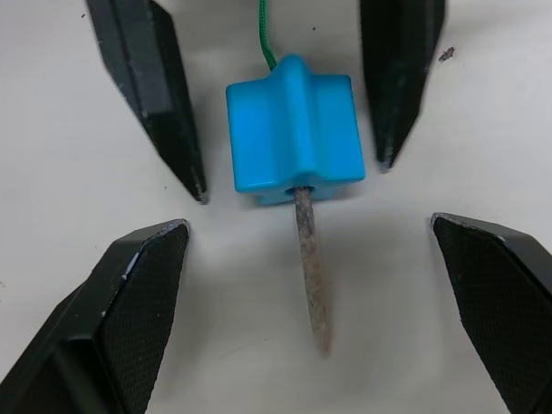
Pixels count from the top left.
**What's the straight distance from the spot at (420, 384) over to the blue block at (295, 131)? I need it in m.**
0.073

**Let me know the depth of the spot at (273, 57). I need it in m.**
0.105

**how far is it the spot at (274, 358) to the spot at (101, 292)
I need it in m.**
0.052

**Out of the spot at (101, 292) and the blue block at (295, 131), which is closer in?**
spot at (101, 292)

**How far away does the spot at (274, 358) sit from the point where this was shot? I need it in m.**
0.096

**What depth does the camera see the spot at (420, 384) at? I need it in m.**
0.093

